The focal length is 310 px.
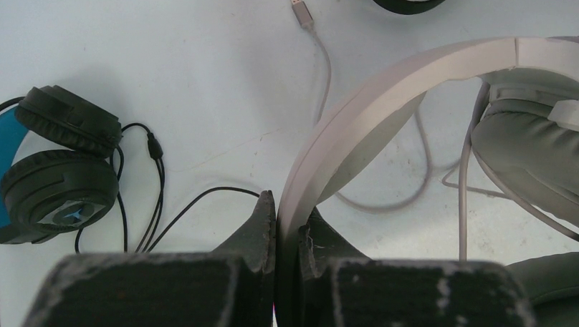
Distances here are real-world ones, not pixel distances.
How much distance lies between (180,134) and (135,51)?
5.75 inches

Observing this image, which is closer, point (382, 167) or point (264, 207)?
point (264, 207)

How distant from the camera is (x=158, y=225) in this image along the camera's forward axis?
0.372m

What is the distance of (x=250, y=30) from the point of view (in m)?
0.415

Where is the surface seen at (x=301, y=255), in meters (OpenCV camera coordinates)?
(0.003, 0.023, 0.078)

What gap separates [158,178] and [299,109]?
197 mm

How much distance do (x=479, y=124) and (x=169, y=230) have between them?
340 mm

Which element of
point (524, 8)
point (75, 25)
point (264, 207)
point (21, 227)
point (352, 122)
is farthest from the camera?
point (75, 25)

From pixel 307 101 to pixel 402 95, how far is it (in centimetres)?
29.6

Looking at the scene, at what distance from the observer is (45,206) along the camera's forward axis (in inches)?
11.68

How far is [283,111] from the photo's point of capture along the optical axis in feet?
1.261

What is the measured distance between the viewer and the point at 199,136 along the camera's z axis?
0.391 m

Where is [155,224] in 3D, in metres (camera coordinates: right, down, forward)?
(-0.162, 0.073, 0.373)

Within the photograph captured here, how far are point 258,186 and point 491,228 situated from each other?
0.262m

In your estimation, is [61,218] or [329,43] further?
[329,43]

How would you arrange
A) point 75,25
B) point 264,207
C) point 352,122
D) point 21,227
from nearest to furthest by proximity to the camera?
point 352,122, point 264,207, point 21,227, point 75,25

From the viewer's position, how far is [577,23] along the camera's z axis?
361mm

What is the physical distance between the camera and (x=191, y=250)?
1.185 ft

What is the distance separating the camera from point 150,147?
39.1cm

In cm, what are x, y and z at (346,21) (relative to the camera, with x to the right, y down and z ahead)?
(7.5, -18.7, 40.0)

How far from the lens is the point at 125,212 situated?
1.250ft

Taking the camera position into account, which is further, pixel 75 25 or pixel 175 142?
pixel 75 25

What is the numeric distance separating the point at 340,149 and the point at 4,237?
404 millimetres
